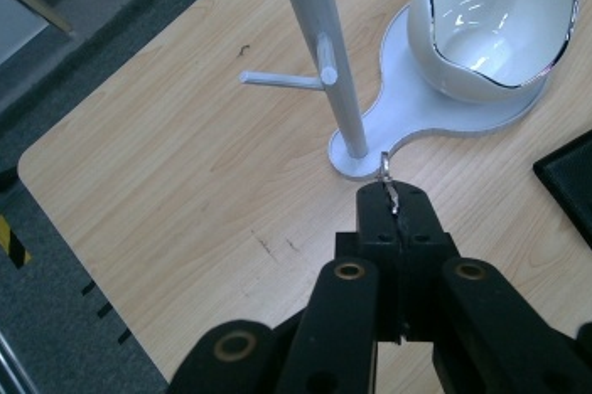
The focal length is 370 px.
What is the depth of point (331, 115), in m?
0.376
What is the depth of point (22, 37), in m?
1.077
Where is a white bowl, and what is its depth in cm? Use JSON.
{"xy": [488, 36], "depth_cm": 36.0}
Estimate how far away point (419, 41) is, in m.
0.294
